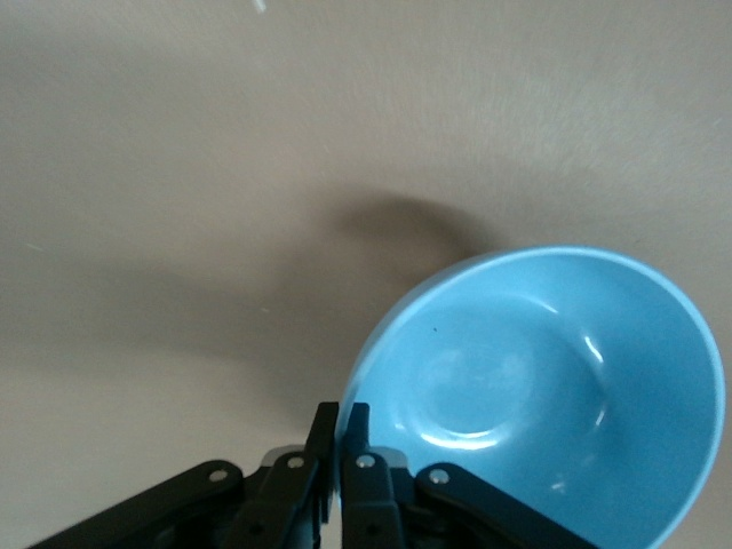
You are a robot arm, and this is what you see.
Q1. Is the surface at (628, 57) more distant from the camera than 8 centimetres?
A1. yep

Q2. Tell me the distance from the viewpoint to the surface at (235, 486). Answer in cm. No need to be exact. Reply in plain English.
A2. About 11 centimetres from the camera.

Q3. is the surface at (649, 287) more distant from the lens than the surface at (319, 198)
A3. nope

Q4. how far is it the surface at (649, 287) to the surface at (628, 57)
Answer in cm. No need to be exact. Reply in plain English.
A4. My estimate is 10 centimetres.

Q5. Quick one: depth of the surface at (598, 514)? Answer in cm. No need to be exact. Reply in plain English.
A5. Approximately 17 centimetres.

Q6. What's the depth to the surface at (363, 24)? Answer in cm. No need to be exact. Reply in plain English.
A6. I'd say 16 centimetres.

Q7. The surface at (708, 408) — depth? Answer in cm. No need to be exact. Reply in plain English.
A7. About 15 centimetres.

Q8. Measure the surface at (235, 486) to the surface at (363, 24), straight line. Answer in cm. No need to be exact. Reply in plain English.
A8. It's about 16 centimetres.

